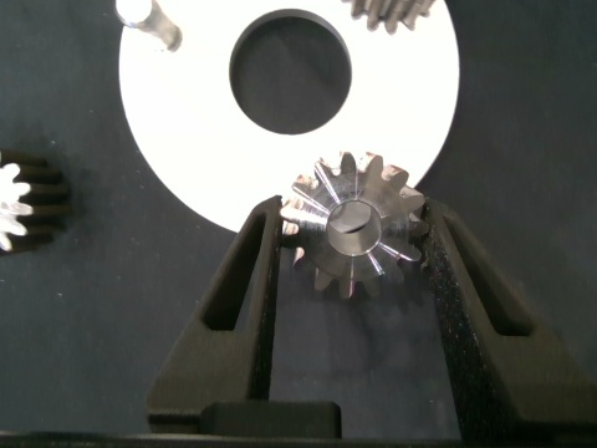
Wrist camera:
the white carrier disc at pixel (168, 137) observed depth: 16.6 cm
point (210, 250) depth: 17.7 cm
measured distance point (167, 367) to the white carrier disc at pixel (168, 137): 11.7 cm
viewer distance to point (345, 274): 11.3 cm
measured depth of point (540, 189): 17.5 cm
